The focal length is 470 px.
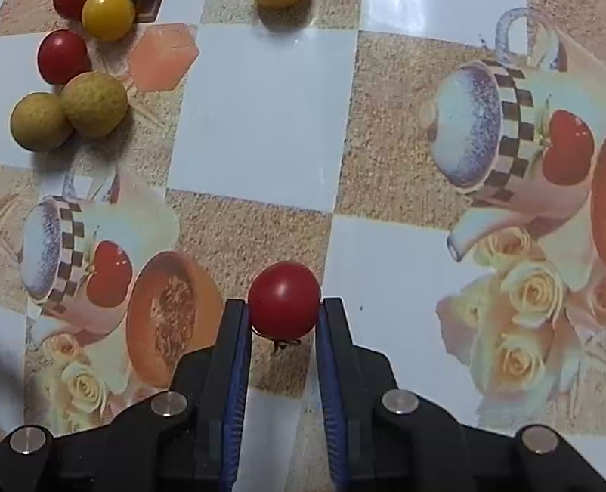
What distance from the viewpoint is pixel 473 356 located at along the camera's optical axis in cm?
14.7

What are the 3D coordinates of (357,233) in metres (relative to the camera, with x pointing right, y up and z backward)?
(0.018, 0.004, -0.154)

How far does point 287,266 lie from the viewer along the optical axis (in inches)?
4.77

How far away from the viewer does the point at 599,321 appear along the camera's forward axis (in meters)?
0.138

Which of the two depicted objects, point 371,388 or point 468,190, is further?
point 468,190

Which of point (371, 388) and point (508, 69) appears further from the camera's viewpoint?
point (508, 69)

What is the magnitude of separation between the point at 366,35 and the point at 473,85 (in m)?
0.042

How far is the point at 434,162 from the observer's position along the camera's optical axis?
14.9 centimetres

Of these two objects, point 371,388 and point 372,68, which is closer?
point 371,388

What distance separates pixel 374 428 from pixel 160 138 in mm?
134

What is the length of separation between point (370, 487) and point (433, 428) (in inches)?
0.55

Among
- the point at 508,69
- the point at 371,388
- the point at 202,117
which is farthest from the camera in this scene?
the point at 202,117

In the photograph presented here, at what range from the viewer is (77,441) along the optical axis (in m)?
0.070

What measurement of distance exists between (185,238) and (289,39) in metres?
0.082

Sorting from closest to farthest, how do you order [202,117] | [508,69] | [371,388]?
[371,388] → [508,69] → [202,117]

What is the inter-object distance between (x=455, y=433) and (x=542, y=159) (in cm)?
11.0

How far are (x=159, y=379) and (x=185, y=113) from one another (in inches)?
4.02

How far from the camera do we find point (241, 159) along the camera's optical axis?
0.161m

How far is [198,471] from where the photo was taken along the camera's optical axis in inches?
2.56

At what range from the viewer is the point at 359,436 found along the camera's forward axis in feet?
0.236

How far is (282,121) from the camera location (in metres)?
0.159

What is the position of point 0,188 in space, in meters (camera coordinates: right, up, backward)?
(-0.141, 0.024, -0.183)

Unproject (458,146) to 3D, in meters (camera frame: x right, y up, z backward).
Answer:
(0.052, 0.032, -0.148)
